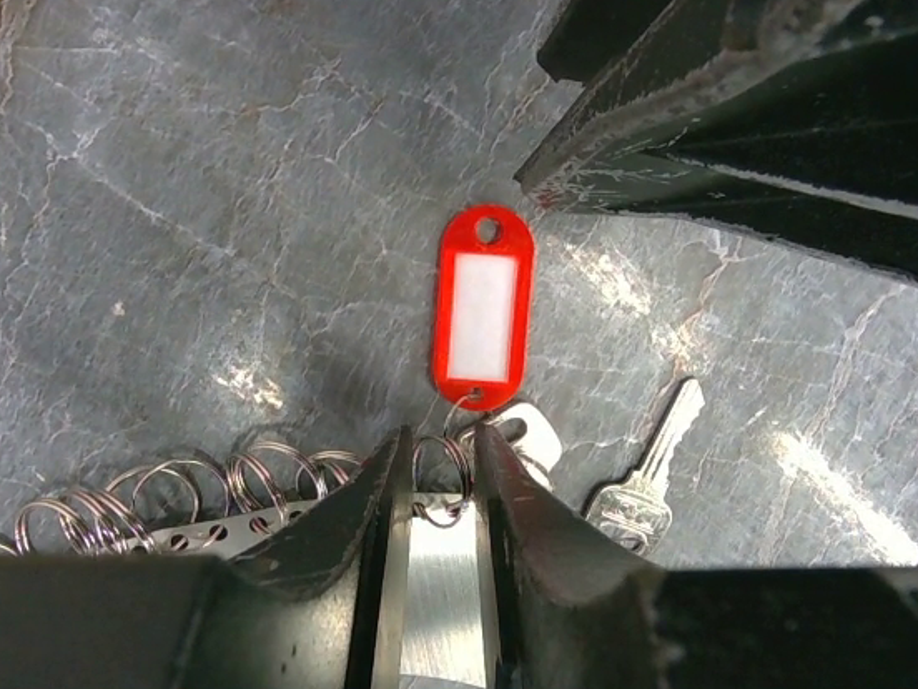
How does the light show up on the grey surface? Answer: It leaves a few bright, shiny patches of glare on the surface.
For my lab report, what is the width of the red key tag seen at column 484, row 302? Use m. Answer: 0.023
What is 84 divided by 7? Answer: It's 12.
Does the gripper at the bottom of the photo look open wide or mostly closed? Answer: The gripper looks mostly closed, with only a narrow gap between its fingertips.
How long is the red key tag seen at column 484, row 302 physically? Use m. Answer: 0.049
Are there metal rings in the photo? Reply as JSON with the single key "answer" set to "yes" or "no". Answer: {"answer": "yes"}
